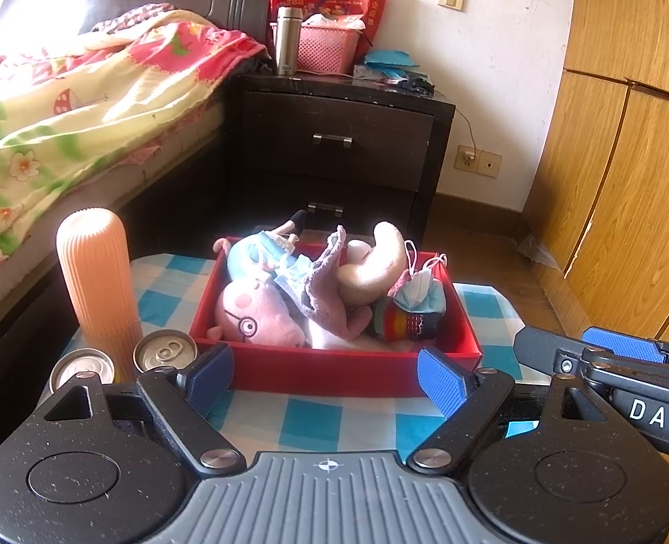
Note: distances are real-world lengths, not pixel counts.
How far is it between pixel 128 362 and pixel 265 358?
0.421ft

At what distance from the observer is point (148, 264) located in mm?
489

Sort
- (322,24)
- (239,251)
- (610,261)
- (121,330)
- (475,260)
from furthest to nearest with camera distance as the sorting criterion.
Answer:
(475,260) → (322,24) → (610,261) → (239,251) → (121,330)

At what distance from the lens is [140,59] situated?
64.4 centimetres

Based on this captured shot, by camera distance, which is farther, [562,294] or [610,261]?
[562,294]

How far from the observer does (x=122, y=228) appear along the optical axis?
242 millimetres

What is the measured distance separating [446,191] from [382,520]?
1.33 metres

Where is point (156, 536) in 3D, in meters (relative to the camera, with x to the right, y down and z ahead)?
(-0.027, 0.040, 0.039)

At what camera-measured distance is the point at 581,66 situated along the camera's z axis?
79.5cm

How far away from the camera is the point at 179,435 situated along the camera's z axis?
0.216 feet

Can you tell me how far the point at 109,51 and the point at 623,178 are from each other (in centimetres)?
141.7

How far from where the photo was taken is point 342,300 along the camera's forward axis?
0.36 metres

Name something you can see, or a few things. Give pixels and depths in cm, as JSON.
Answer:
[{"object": "pink basket", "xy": [327, 48], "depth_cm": 85.3}, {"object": "flowered quilt", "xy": [39, 135], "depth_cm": 34.5}, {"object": "red box", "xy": [329, 370], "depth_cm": 33.0}, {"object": "pink pig plush", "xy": [256, 314], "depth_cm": 35.2}, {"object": "mauve knitted cloth", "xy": [329, 290], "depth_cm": 33.7}, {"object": "blue-and-white checked cloth", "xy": [310, 418], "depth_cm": 33.5}]

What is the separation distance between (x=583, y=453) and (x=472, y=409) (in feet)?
0.10

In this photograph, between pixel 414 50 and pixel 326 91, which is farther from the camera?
pixel 414 50

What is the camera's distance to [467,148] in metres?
1.17

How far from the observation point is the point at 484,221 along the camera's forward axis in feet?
4.26

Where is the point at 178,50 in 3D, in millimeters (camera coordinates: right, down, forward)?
(-386, -550, 715)
